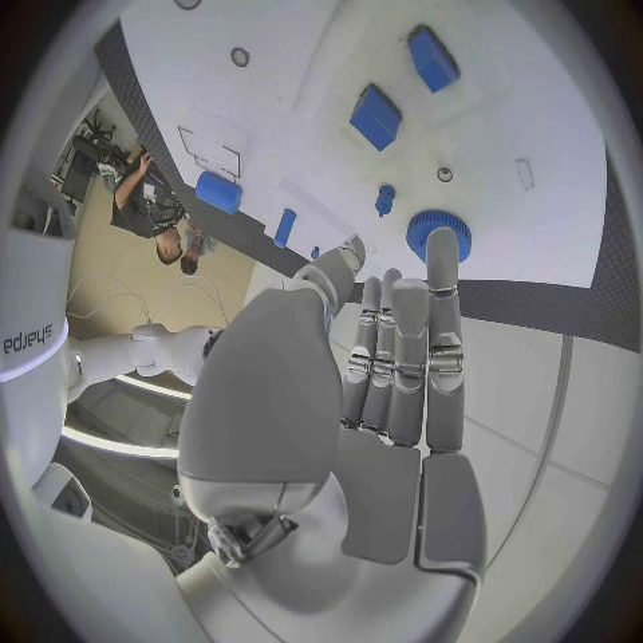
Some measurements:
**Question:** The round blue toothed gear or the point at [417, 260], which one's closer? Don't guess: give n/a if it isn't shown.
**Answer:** the round blue toothed gear

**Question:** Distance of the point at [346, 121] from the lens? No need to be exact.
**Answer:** around 8 centimetres

